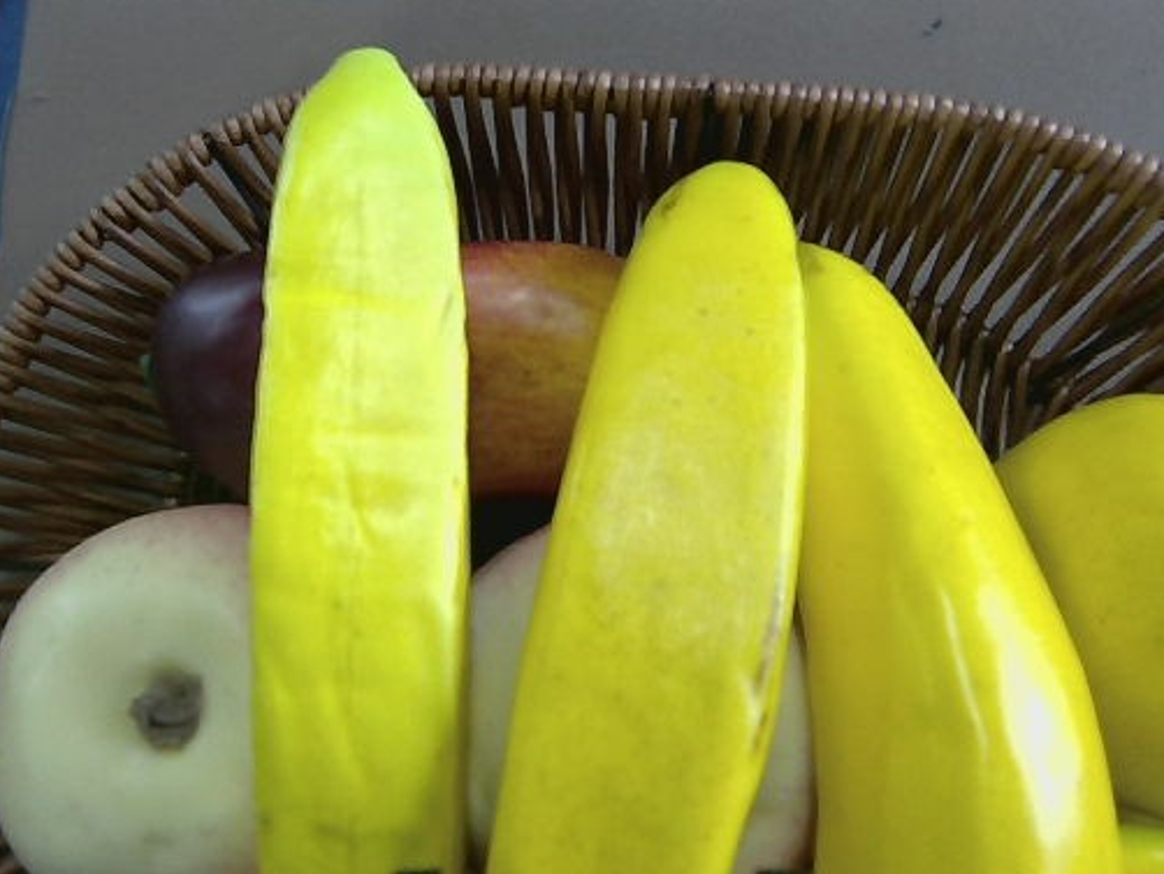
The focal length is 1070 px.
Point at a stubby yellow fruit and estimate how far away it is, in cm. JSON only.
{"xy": [1148, 585], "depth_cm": 17.4}
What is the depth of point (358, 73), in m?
0.19
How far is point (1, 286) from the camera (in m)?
0.29
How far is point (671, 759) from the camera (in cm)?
14.9
